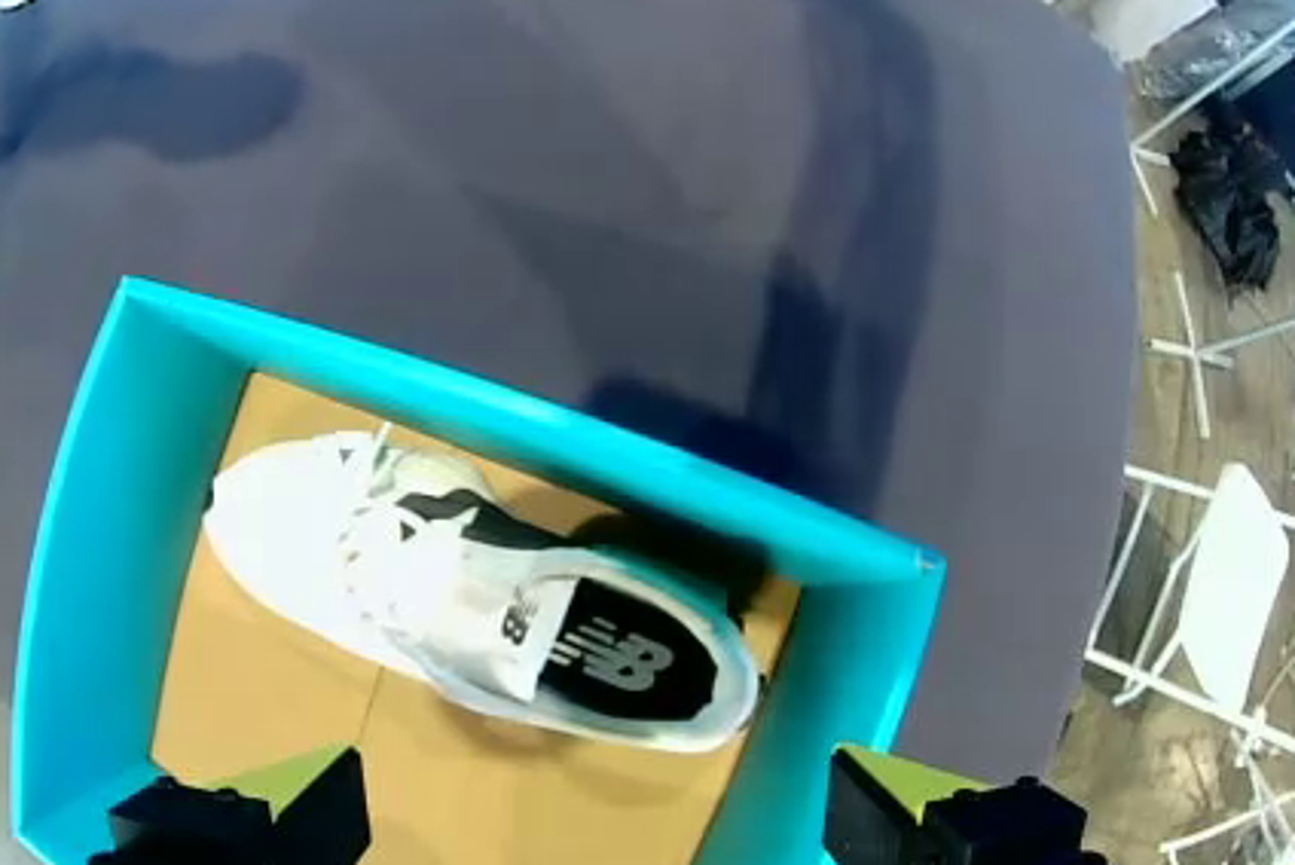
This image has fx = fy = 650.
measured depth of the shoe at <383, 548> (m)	0.269
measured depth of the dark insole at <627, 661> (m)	0.304
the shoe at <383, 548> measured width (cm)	8.0
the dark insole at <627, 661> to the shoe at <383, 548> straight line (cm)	12.6
